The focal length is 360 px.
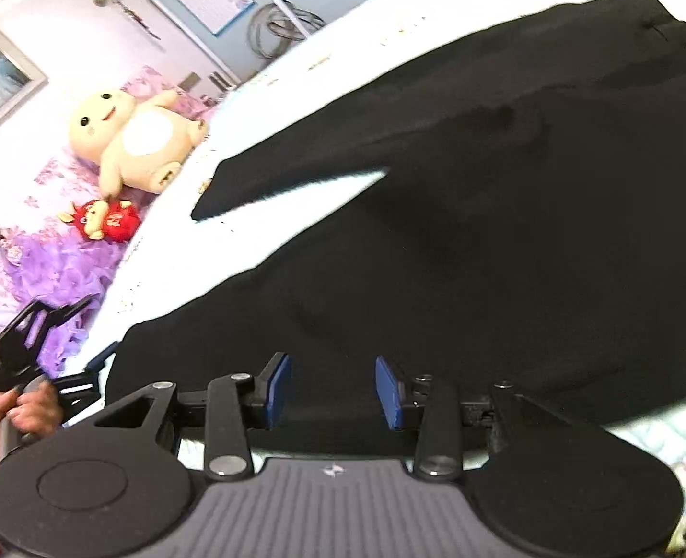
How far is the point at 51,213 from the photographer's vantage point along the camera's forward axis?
39.40 inches

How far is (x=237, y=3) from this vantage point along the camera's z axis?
1792 millimetres

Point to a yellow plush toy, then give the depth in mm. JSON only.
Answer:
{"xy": [133, 140], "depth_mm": 1141}

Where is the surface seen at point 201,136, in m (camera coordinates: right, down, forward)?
(-0.580, -0.587, 1.297)

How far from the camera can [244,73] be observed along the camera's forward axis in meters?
2.256

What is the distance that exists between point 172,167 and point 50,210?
1.764 feet

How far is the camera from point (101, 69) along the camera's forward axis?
53.89 inches

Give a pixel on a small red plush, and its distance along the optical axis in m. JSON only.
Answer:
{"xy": [109, 219], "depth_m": 1.089}

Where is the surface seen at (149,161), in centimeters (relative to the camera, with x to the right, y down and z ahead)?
(-74.7, -45.3, 117.5)

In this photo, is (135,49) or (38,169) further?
(135,49)

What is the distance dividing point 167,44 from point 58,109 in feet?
3.372

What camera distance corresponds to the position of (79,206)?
1104 millimetres

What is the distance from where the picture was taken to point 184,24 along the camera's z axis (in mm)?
1885

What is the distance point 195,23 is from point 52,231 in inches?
73.77

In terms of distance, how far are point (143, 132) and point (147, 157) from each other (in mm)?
116

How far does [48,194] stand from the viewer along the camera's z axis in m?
1.003

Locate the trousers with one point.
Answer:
[502, 251]

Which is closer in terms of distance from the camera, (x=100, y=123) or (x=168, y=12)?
(x=100, y=123)

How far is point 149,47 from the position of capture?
1.670 meters

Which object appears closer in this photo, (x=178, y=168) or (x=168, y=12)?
(x=178, y=168)
